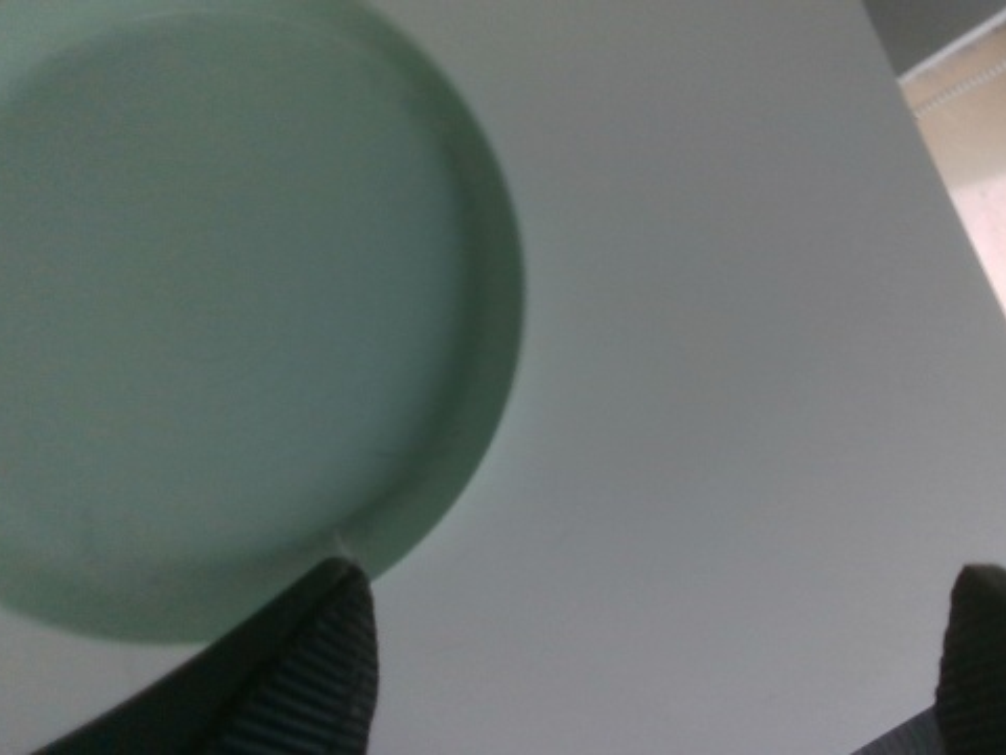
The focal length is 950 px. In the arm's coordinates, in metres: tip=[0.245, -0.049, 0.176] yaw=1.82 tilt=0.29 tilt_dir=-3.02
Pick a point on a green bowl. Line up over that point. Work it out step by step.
Green bowl: at (193, 315)
Going straight down, the gripper lands at: (611, 437)
Gap right in the image: about -0.127 m
Gap up in the image: about 0.037 m
Image right, in the arm's axes = (cos(yaw), sin(yaw)) = (cos(1.82), sin(1.82)) = (-0.247, 0.969)
Image up, in the arm's axes = (-sin(yaw), cos(yaw)) = (-0.969, -0.247)
Move = gap right * image right + gap up * image up = -0.127 * (-0.247, 0.969) + 0.037 * (-0.969, -0.247) = (-0.004, -0.132) m
Goal = tip + move = (0.245, -0.049) + (-0.004, -0.132) = (0.241, -0.181) m
Length of the move = sqrt((-0.004)^2 + (-0.132)^2) = 0.132 m
Already lined up (within 0.02 m)? 0.132 >= 0.02, so no
